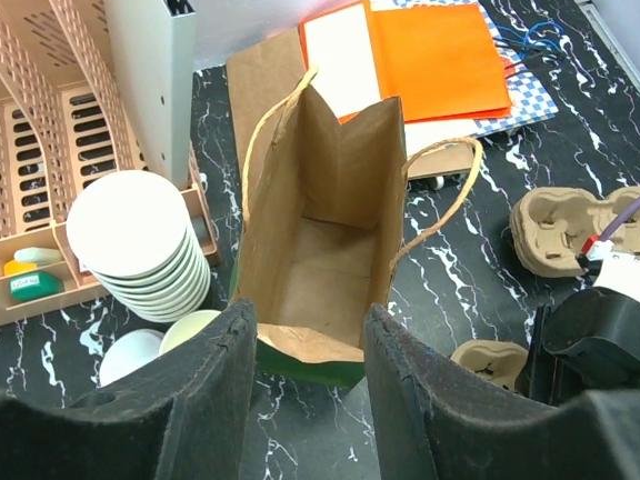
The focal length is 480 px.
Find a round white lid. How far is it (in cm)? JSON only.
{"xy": [129, 218], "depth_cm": 35.9}
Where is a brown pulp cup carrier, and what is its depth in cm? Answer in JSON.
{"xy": [558, 215], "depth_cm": 59.9}
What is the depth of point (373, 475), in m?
0.527
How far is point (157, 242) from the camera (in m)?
0.356
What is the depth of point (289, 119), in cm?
37.2
